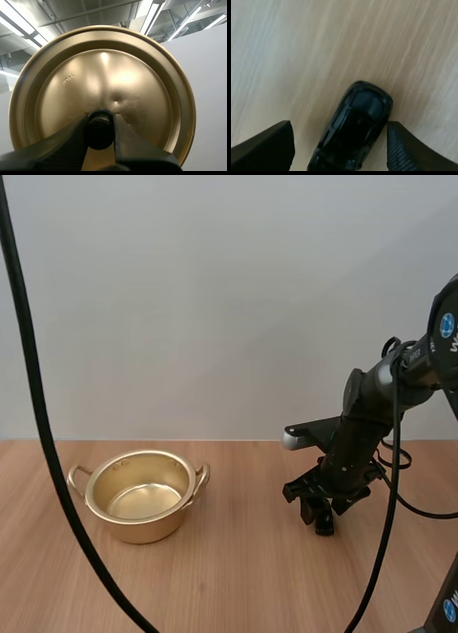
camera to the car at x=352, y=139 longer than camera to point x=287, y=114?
No
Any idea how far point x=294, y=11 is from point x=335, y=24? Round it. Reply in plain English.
Measured point to point, point x=294, y=11 and point x=335, y=24 are 3 cm apart.
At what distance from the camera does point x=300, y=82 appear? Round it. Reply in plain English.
The z-distance from the camera to point x=300, y=82 is 14 cm.
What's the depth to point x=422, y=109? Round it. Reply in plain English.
The camera's distance to point x=422, y=109 comes out to 13 cm.
